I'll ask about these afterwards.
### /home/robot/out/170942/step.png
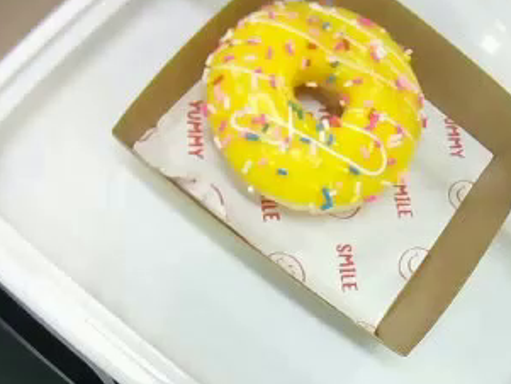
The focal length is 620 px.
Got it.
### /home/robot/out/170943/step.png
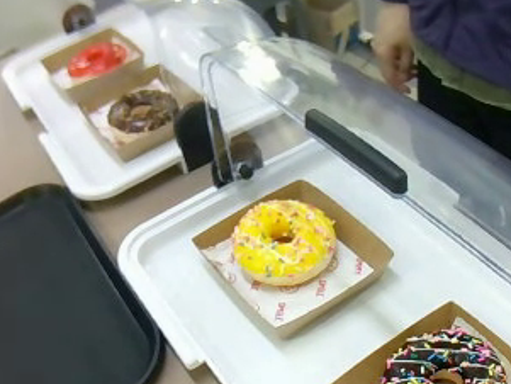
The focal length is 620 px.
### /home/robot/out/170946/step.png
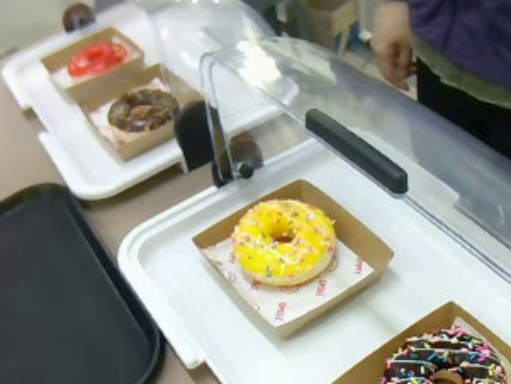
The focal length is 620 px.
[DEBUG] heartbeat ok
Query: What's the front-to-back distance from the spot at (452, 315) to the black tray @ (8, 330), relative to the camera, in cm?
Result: 11.9cm
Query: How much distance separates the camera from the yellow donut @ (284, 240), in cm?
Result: 58.4cm
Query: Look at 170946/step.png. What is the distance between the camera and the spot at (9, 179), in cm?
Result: 79.7cm
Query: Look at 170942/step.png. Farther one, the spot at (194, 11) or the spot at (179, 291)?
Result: The spot at (194, 11)
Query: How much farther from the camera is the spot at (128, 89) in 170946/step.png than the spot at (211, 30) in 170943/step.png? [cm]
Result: 23.4cm
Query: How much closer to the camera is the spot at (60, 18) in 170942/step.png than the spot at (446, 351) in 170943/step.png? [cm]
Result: 18.0cm
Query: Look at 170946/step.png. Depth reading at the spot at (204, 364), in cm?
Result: 53.4cm
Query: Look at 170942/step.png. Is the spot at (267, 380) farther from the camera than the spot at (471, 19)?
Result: No
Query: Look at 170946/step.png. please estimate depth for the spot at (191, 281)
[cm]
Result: 63.0cm
